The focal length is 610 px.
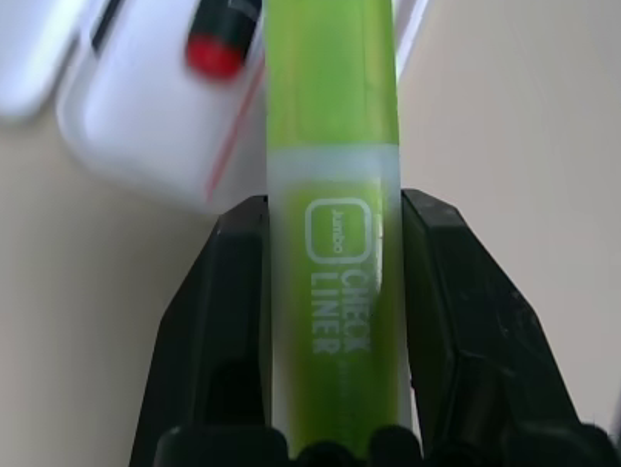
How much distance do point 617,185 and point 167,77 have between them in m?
0.140

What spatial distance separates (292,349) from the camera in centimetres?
10.9

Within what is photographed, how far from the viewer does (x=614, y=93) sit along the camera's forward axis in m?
0.191

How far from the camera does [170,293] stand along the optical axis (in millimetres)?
173

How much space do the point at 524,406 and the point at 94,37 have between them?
149 mm

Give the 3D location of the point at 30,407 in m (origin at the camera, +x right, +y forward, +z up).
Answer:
(-0.077, 0.166, -0.048)

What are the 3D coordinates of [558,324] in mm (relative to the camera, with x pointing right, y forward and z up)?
(73, 183, -26)

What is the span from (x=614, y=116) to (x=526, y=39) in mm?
36

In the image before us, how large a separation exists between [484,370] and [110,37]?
0.468 ft

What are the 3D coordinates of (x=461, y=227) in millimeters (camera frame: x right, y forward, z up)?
(26, 104, 1)

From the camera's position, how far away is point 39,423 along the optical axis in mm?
166

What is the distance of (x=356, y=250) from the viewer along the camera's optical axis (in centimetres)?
10.8

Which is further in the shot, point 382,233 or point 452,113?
point 452,113

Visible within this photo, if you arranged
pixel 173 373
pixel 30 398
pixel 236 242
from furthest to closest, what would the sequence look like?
pixel 30 398, pixel 236 242, pixel 173 373

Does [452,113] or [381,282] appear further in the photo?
[452,113]

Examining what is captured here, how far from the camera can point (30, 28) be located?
0.500 ft

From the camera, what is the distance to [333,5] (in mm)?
111

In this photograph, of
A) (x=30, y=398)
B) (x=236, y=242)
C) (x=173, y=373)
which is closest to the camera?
(x=173, y=373)

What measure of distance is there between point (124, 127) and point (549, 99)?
0.129 metres

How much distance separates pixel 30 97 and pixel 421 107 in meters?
0.113

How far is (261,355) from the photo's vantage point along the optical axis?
0.278 ft

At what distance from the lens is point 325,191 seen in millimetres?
109

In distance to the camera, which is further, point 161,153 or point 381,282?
point 161,153
